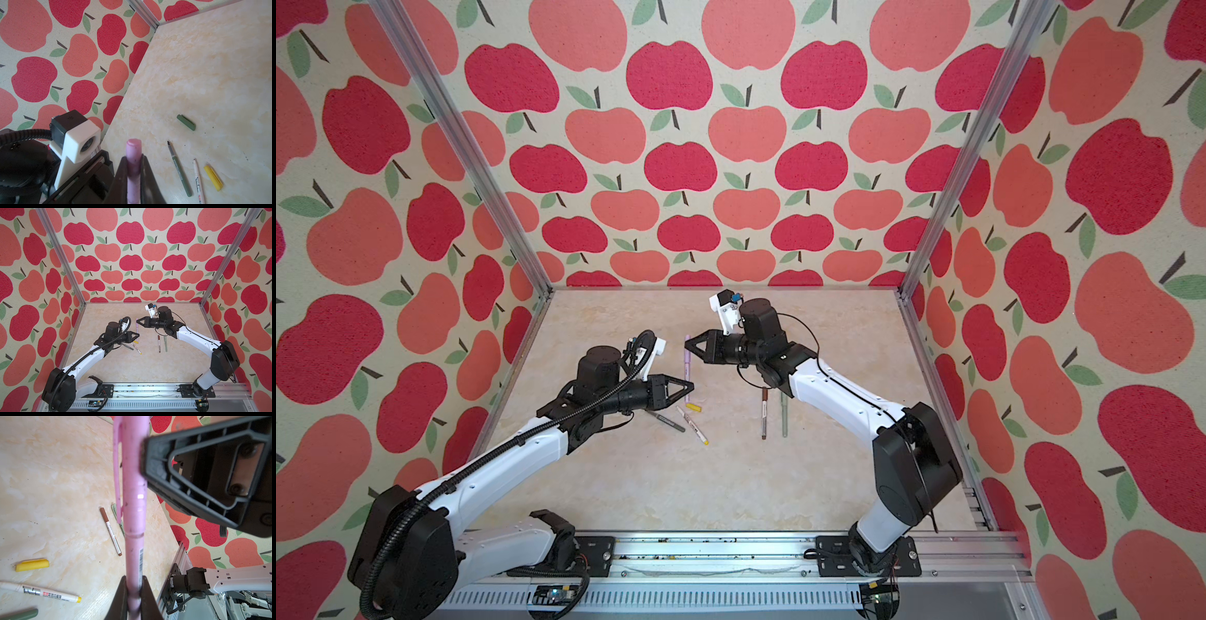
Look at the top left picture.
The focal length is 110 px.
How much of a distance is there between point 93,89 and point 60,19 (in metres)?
0.310

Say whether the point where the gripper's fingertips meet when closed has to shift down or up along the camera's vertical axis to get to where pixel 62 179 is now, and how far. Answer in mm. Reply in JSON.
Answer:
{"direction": "down", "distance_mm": 42}

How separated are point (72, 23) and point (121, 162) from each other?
1.953ft

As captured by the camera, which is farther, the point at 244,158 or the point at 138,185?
the point at 244,158

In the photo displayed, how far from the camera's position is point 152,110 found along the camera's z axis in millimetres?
443

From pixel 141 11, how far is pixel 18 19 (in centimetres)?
52.9

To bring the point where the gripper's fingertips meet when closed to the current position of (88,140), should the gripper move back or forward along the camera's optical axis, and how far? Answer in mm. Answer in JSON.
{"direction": "forward", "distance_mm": 25}

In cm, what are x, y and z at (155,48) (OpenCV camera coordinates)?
(9.7, -25.0, 56.0)

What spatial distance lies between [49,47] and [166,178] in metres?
0.621

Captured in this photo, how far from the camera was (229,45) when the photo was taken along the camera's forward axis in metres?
0.306

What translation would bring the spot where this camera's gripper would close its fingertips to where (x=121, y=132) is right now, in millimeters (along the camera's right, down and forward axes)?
(-68, 88, 450)

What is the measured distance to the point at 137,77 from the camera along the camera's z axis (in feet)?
1.963

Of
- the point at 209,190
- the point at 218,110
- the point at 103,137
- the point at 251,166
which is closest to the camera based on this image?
the point at 251,166

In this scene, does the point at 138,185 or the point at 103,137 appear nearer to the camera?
the point at 138,185

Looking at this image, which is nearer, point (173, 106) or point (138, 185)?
point (138, 185)

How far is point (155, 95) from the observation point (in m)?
0.453

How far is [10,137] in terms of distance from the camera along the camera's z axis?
103mm

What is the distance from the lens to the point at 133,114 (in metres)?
0.519

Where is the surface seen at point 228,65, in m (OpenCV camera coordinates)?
(0.237, -0.088, 0.292)

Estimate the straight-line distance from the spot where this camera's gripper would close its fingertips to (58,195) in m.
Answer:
0.109

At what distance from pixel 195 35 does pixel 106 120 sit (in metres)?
0.593

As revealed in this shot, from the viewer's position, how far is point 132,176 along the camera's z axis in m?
0.092

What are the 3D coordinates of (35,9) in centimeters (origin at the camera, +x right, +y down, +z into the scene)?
(-38.0, -32.7, 40.6)

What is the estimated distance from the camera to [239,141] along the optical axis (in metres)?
0.236

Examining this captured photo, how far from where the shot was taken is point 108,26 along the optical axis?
55.0 centimetres

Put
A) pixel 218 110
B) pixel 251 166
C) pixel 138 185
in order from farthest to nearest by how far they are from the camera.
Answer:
pixel 218 110 → pixel 251 166 → pixel 138 185

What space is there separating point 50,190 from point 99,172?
74mm
